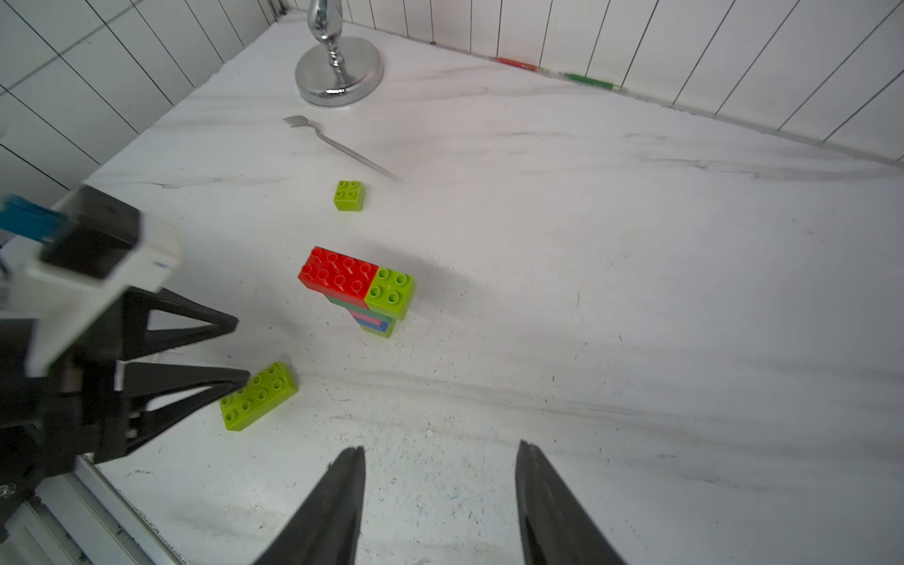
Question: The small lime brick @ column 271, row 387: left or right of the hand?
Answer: left

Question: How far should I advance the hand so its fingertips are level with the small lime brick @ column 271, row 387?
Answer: That'd be 168 mm.

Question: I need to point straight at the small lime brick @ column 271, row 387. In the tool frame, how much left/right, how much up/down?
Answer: Go 165 mm left and 133 mm down.

